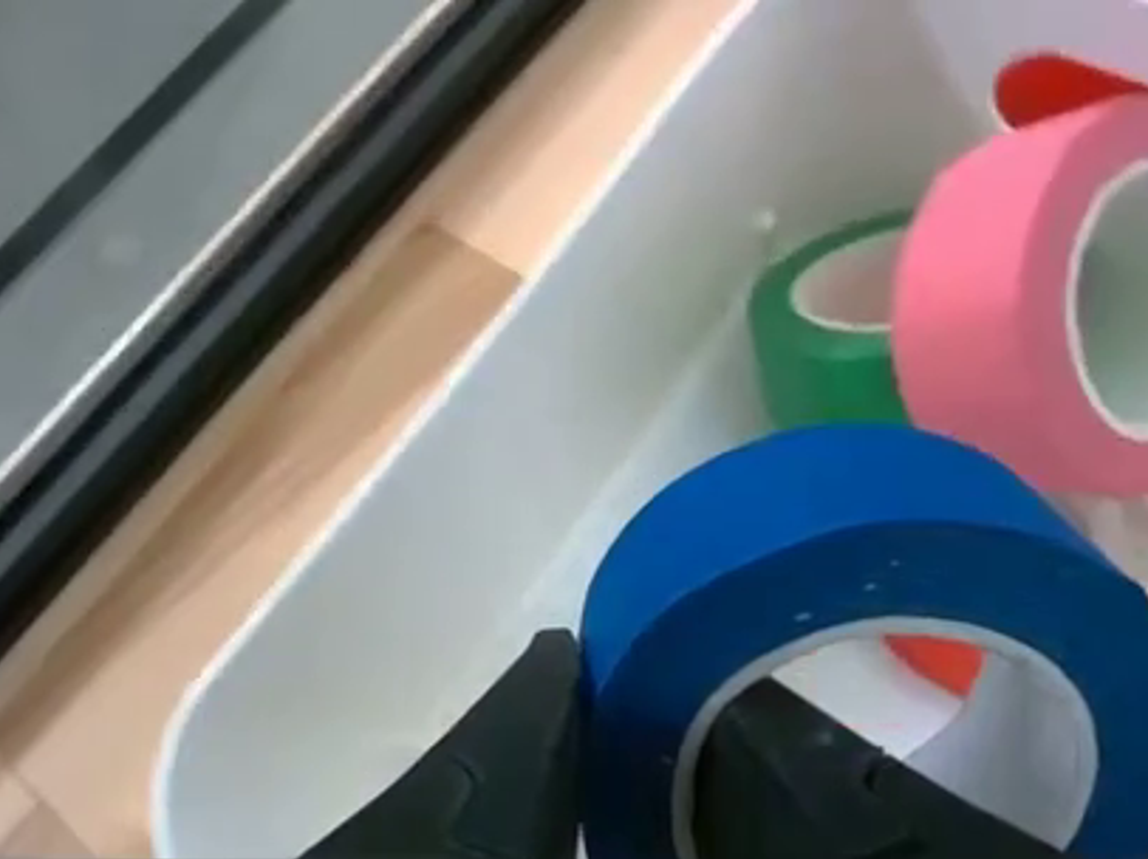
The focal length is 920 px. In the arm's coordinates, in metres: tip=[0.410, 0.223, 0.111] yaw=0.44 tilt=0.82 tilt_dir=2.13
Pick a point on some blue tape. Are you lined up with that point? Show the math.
Blue tape: at (877, 665)
Where the gripper would land if lowered vertically: (632, 677)
Gap right in the image ≈ 0.053 m
Gap up in the image ≈ 0.033 m
Image right, in the arm's axes = (cos(yaw), sin(yaw)) = (cos(0.44), sin(0.44)) = (0.905, 0.426)
Image up, in the arm's axes = (-sin(yaw), cos(yaw)) = (-0.426, 0.905)
Move = gap right × image right + gap up × image up = 0.053 × (0.905, 0.426) + 0.033 × (-0.426, 0.905) = (0.034, 0.052) m
Goal = tip + move = (0.410, 0.223) + (0.034, 0.052) = (0.444, 0.275) m
Distance to move = √(0.034² + 0.052²) = 0.062 m
Lined up (within 0.02 m)? 0.062 ≥ 0.02, so no
